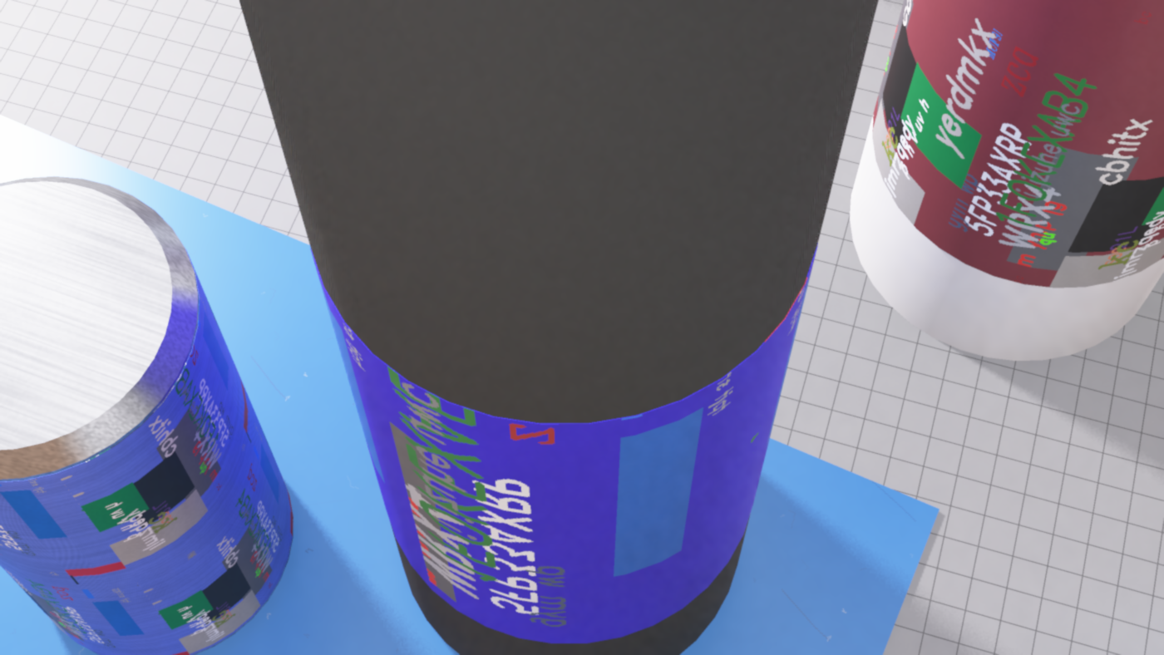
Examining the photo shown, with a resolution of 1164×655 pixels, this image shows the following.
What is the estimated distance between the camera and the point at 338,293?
0.25 m

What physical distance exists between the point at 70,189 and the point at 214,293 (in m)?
0.13

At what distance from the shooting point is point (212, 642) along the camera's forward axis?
0.39 meters

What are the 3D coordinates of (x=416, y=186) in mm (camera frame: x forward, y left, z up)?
(198, 21, 18)

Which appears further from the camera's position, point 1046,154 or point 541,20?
point 1046,154

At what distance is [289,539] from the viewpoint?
1.304 ft

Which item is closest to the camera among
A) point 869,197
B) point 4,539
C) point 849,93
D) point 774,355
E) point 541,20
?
point 541,20

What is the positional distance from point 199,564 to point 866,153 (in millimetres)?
205

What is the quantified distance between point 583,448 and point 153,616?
146mm

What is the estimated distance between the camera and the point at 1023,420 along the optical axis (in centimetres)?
42.3

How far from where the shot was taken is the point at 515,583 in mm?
320

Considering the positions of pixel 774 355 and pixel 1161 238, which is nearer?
pixel 774 355

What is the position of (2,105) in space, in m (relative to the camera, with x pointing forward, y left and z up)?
(0.473, 0.173, 0.066)

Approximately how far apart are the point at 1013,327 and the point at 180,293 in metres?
0.22

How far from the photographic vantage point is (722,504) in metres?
0.31

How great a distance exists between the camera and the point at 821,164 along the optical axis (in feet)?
0.73

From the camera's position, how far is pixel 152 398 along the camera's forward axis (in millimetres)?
293
